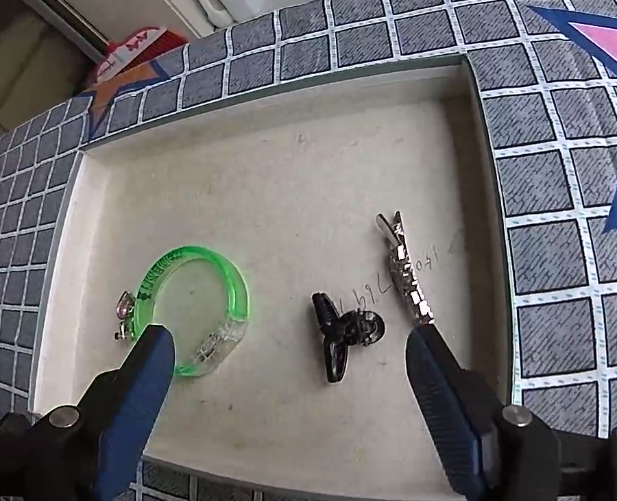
dist the spot at pixel (185, 40) to the spot at pixel (294, 249)? I need it in mm.
Answer: 1140 millimetres.
Find the depth of the spot at pixel (393, 40). I need it in mm.
Answer: 251 millimetres.
Any shallow white tray in view? Return a boolean.
Answer: True
Any sparkly silver hair clip in view? Return a boolean.
Answer: True
Looking at this photo, what's the depth of the small silver charm? I need it in mm.
Answer: 254 millimetres.
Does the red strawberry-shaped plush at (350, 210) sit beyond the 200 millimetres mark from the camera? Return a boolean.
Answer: No red strawberry-shaped plush visible.
